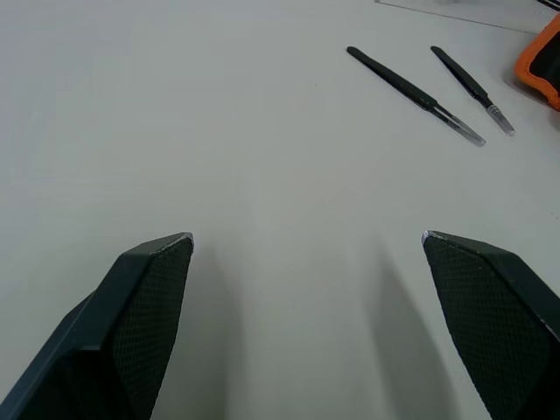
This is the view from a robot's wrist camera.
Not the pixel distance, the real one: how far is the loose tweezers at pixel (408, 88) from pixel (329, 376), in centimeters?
17.3 cm or so.
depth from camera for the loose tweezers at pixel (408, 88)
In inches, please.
The depth is 8.1 in.
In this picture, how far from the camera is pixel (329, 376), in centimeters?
About 9.6 cm.
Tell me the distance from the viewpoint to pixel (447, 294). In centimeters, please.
Estimated at 8.8 cm.
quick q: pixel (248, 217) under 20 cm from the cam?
Yes.
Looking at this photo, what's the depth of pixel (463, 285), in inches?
Around 3.2 in.
